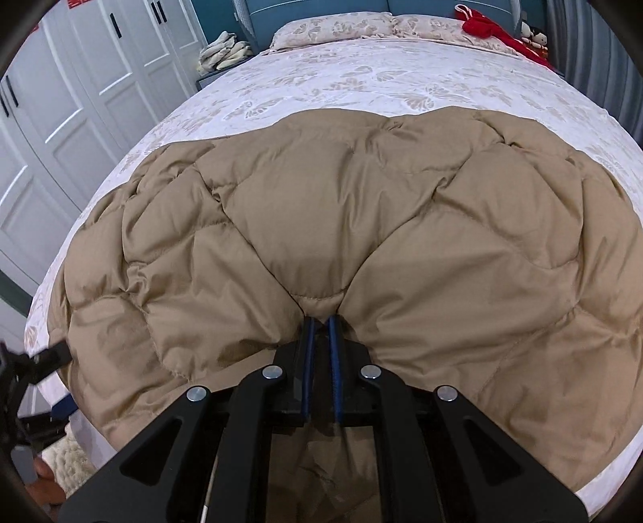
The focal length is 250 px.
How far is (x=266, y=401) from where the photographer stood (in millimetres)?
62

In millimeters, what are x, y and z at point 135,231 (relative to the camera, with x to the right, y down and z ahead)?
(-119, -19, 126)

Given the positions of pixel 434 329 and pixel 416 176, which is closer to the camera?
pixel 434 329

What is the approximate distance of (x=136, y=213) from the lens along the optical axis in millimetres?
134

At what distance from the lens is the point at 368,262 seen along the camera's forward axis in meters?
0.10

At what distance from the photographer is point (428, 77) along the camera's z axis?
373mm

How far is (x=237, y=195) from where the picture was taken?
4.75 inches

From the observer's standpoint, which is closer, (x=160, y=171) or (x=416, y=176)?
(x=416, y=176)

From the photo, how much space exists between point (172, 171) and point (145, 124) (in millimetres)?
1452

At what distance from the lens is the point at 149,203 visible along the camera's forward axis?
0.445ft

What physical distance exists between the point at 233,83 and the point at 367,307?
0.86 m

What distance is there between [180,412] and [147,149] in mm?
617

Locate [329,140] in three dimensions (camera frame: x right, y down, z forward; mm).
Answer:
(5, -67, 126)

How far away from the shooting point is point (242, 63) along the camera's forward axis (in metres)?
1.20

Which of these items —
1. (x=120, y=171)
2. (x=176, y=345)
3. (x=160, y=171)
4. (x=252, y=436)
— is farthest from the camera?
(x=120, y=171)

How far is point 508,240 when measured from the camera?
0.295ft
